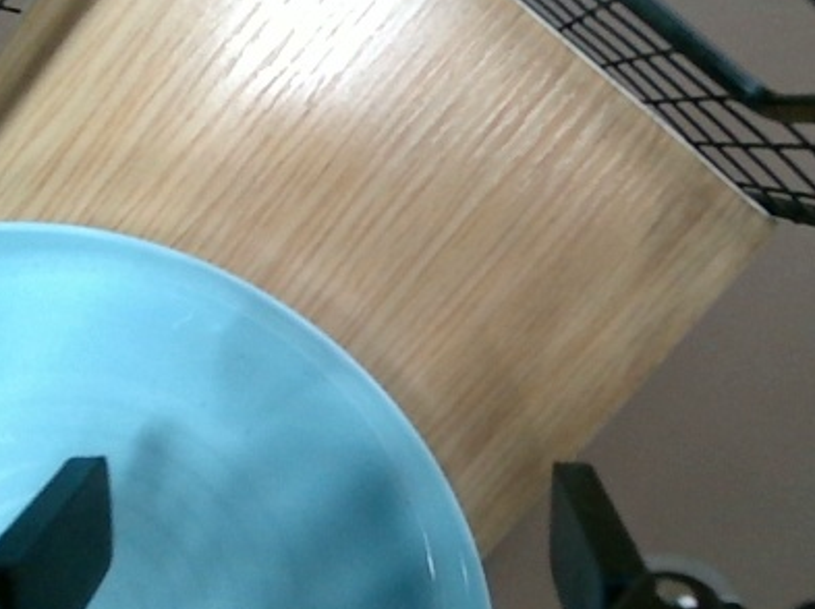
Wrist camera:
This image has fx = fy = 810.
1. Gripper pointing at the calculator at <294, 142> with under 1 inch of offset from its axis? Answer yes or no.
Not visible
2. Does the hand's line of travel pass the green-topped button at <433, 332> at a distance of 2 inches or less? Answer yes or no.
Can't see any green-topped button
3. Range to the plate at <34, 462>? Roughly is fine.
7 inches
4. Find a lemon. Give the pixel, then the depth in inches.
Not visible
